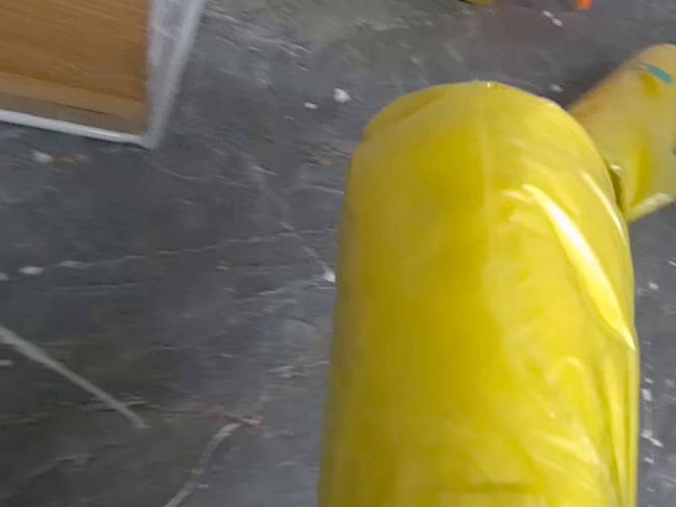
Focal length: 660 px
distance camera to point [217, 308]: 9 inches
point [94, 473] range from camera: 7 inches
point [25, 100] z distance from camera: 8 inches
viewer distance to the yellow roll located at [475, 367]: 3 inches
